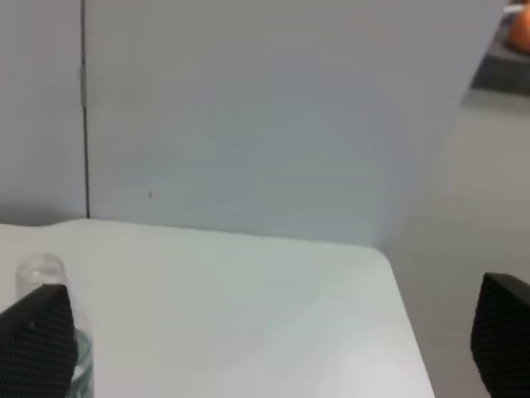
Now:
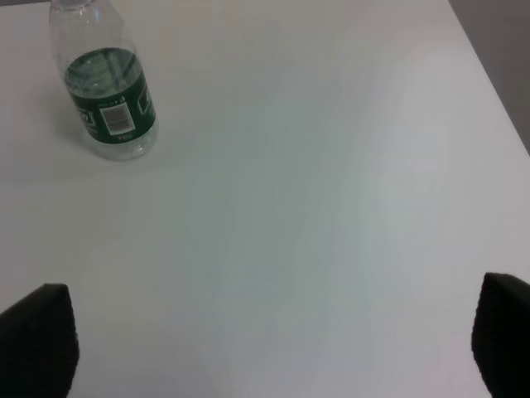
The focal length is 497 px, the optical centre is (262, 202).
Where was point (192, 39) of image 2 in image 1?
[144, 297]
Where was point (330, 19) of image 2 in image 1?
[282, 297]
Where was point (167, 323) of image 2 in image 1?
out of view
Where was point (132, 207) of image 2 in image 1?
out of view
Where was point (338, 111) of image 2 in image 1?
out of view
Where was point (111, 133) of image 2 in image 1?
out of view
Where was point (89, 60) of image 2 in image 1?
hidden
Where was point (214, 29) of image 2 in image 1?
[168, 289]
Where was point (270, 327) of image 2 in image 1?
out of view
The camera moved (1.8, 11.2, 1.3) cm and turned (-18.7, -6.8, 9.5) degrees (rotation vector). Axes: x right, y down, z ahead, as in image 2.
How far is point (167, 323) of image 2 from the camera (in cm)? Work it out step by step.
In image 1: out of view, so can't triangulate
Estimated depth ≈ 35.1 cm
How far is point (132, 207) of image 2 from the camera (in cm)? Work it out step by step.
In image 1: out of view, so can't triangulate
Estimated depth ≈ 41.0 cm
